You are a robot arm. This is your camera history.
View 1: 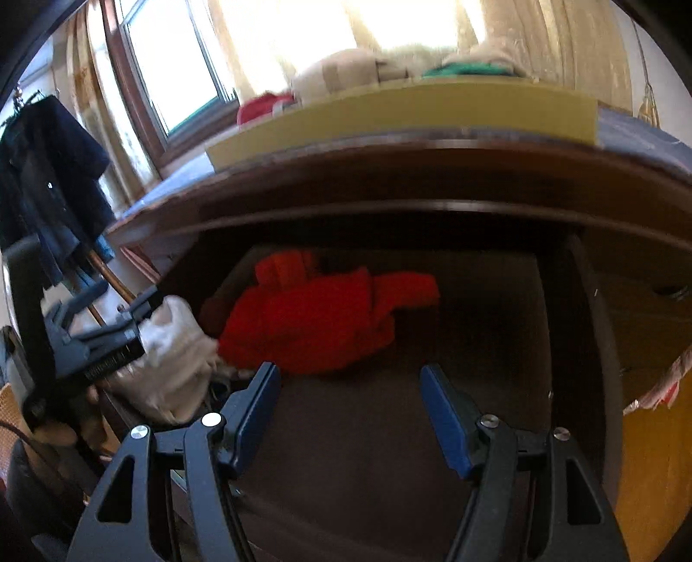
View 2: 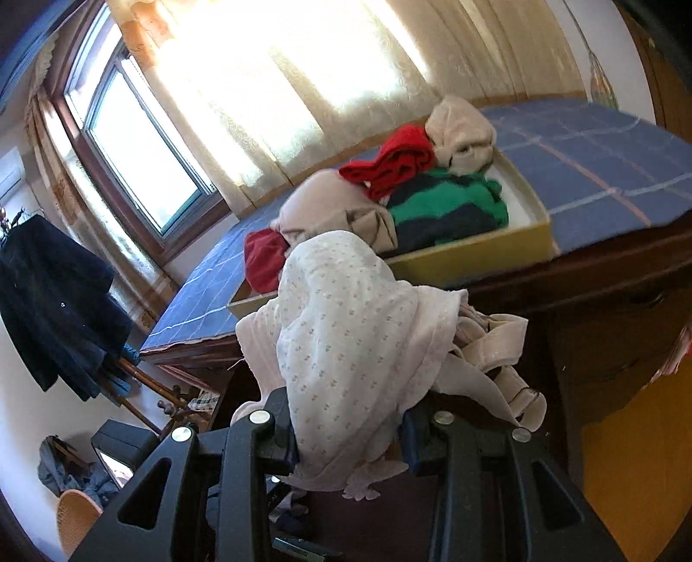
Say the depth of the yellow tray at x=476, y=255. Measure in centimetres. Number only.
15.3
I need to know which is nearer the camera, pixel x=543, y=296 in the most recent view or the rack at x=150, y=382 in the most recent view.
pixel x=543, y=296 in the most recent view
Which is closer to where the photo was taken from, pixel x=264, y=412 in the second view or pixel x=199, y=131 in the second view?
pixel x=264, y=412 in the second view
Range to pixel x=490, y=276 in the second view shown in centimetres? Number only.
16.2
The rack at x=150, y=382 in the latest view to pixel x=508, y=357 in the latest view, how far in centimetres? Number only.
148.0
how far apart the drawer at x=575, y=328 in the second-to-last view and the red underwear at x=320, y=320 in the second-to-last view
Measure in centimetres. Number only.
19.0
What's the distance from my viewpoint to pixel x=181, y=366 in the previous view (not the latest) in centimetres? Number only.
19.1
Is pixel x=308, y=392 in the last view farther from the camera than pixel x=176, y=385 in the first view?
No.
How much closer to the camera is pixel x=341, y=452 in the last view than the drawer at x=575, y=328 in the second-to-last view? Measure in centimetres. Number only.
4.9
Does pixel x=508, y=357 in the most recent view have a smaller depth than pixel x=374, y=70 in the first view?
Yes.
